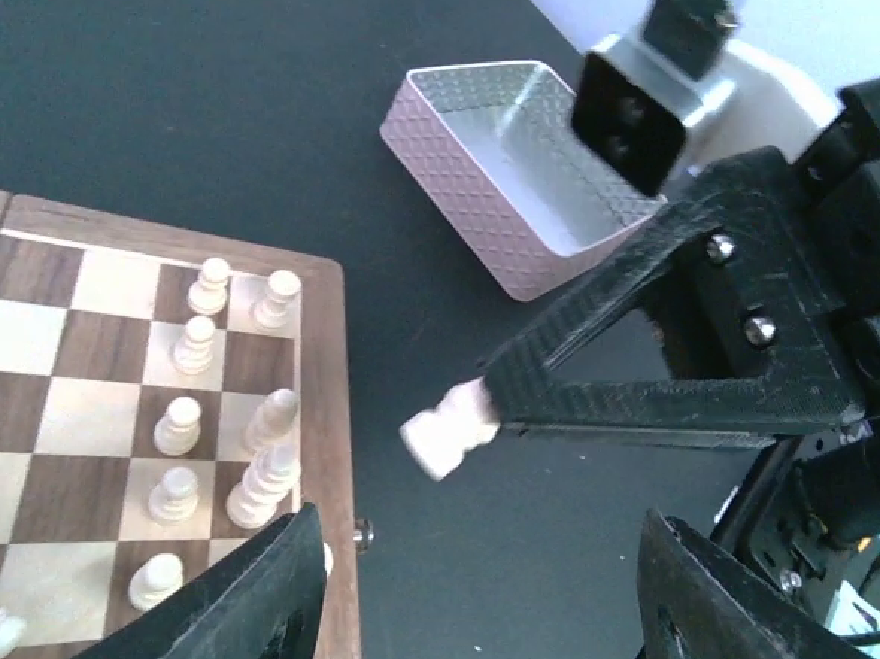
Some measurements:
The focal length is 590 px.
Question: Estimate the distance from the fingertips to the small cream wooden pawn located at (173,498).
[A] 26.3 cm [B] 14.3 cm
Answer: [B] 14.3 cm

Question: Operator question: is the pale pawn located at (273,471) to the gripper's left in this view?
[A] No [B] Yes
Answer: [B] Yes

Question: Along the approach axis only, how far from the fingertips to the pale pawn located at (273,471)?
[A] 14.8 cm [B] 4.0 cm [C] 7.7 cm
Answer: [C] 7.7 cm

Question: How far am I from the board located at (94,282), measured at the fingertips?
[A] 6.7 cm [B] 22.5 cm [C] 12.2 cm [D] 41.3 cm
Answer: [B] 22.5 cm

